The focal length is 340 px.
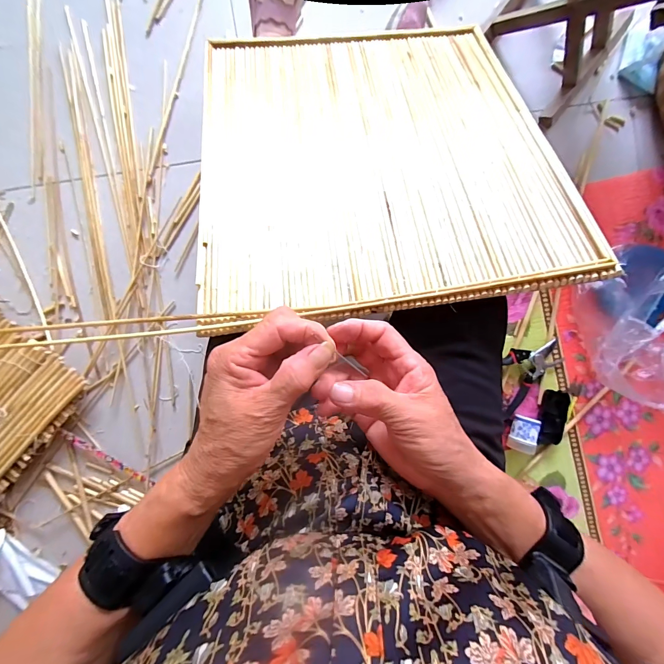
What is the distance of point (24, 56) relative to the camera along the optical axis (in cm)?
66.2

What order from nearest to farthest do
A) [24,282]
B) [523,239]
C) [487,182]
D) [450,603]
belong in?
[450,603], [523,239], [487,182], [24,282]

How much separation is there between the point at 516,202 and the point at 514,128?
0.130 meters

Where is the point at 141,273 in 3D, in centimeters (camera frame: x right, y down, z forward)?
(-37.6, -11.5, 66.8)

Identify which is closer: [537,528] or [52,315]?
[537,528]

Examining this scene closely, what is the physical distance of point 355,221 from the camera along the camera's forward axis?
0.412 metres

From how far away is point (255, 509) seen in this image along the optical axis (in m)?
0.285

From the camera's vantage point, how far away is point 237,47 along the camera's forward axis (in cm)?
53.0

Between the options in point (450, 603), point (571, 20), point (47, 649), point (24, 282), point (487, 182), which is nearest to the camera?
point (450, 603)

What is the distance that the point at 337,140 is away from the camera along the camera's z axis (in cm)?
47.2

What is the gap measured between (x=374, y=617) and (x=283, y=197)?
42.3 cm

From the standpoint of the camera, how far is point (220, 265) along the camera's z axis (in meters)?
0.407

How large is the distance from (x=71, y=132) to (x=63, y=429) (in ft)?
1.891

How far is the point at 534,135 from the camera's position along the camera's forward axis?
436mm

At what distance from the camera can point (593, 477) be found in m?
0.733

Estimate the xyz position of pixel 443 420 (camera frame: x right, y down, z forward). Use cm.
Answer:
(8.0, 6.3, 24.1)

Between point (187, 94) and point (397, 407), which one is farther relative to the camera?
point (187, 94)

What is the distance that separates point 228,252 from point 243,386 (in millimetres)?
241

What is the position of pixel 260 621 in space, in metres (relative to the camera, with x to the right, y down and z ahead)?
(-0.037, 0.151, 0.176)

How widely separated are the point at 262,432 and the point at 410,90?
0.522 meters

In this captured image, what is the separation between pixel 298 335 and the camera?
223 millimetres

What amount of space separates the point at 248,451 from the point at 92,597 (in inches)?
5.23

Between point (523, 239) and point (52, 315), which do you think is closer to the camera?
point (523, 239)
